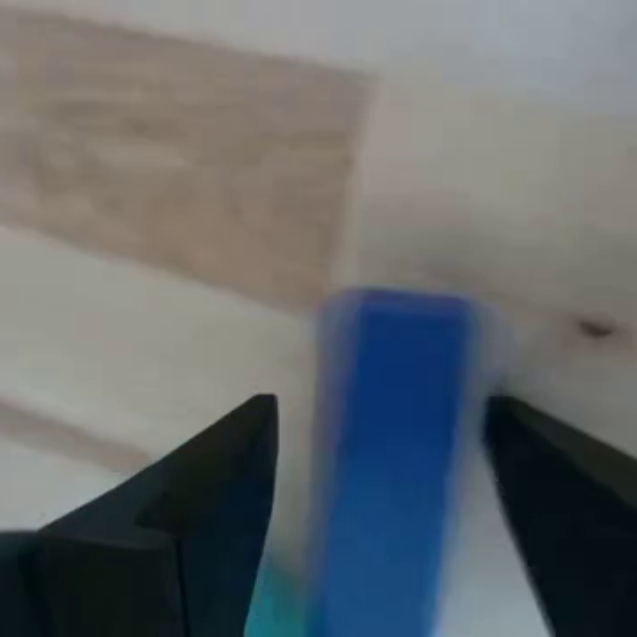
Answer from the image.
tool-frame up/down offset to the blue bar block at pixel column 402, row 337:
Up 19 millimetres
